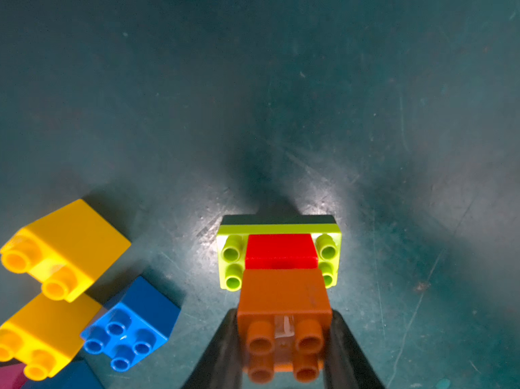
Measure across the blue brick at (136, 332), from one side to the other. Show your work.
Real size ≈ 3.3 cm
Edges: (105, 306), (155, 349)
Apparent size = sqrt((155 - 105)^2 + (349 - 306)^2) = 66 px
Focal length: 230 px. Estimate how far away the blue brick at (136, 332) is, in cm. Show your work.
Depth = focal length * real size / apparent size = 230 * 3.3 / 66 = 11.5 cm
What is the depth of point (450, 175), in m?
0.115
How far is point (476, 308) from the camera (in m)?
0.145
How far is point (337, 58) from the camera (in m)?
0.096
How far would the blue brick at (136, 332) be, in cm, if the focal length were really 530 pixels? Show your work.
Depth = focal length * real size / apparent size = 530 * 3.3 / 66 = 26.5 cm
